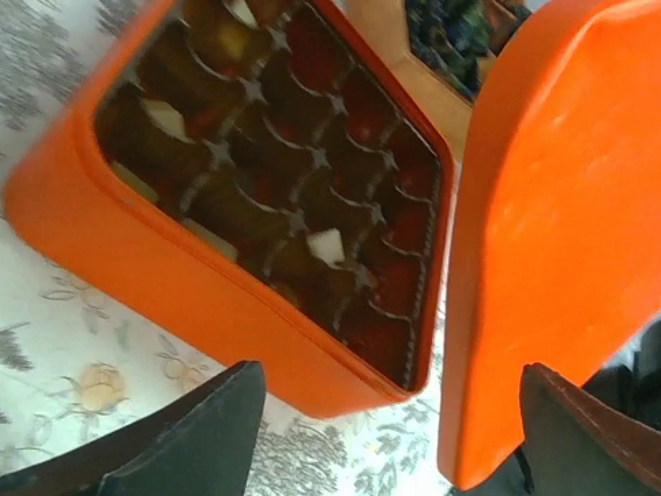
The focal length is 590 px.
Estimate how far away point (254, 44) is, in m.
0.285
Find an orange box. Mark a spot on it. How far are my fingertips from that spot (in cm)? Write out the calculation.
Where the fingertips would meet: pixel (392, 371), depth ≈ 14.9 cm
Orange box: pixel (231, 186), depth ≈ 24.1 cm
Ahead = object depth - fingertip depth = 24.1 - 14.9 = 9.2 cm
Right of the fingertips ≈ -6.8 cm
Down from the fingertips ≈ -6.5 cm
Total distance = sqrt(ahead^2 + right^2 + down^2) = sqrt(9.2^2 + (-6.8)^2 + (-6.5)^2) = 13.2 cm
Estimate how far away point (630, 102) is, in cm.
14.5
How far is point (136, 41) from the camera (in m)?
0.208
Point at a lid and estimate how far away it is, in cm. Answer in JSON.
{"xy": [645, 63], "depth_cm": 13.7}
